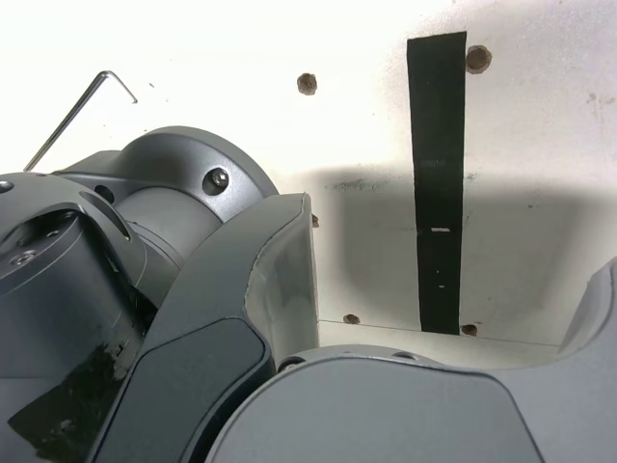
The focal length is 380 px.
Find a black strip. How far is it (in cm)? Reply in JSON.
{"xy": [436, 58], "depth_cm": 13.5}
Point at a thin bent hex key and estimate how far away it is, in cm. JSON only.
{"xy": [103, 74], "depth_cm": 18.2}
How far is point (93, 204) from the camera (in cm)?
12.3
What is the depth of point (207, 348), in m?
0.069
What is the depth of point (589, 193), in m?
0.144
